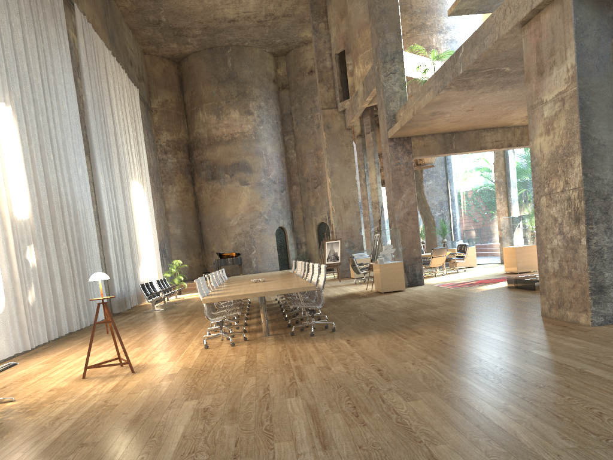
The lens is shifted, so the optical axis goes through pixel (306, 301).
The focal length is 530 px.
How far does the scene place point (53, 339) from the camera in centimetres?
1074

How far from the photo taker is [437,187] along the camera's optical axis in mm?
20211

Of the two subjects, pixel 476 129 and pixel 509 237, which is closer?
pixel 476 129

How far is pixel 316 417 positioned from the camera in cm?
401

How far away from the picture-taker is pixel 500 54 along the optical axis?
789 cm

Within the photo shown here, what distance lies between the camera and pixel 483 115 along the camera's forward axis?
39.3 ft

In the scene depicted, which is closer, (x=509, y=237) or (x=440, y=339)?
(x=440, y=339)

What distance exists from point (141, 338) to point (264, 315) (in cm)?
278

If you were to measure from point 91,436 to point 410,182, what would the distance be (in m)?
11.2

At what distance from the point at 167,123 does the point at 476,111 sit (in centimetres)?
1895

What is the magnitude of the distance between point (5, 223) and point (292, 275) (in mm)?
5460

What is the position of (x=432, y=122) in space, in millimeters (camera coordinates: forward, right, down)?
(12128, 2905, -4117)

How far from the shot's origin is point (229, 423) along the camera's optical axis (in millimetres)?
4114

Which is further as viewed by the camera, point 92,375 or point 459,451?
point 92,375

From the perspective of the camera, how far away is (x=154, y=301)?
1503cm

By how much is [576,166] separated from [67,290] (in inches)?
385

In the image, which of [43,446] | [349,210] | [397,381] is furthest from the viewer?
[349,210]

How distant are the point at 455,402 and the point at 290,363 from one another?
2453mm

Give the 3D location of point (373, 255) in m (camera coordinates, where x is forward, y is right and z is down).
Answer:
(41.33, 5.24, -3.59)

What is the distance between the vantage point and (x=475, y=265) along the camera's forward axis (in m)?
18.5

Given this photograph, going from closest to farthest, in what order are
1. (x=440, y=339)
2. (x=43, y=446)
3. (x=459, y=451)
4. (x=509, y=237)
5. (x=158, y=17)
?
(x=459, y=451) → (x=43, y=446) → (x=440, y=339) → (x=158, y=17) → (x=509, y=237)

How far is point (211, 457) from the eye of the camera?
3431mm

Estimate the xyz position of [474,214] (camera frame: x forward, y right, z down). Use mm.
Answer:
(34942, 11153, -5739)
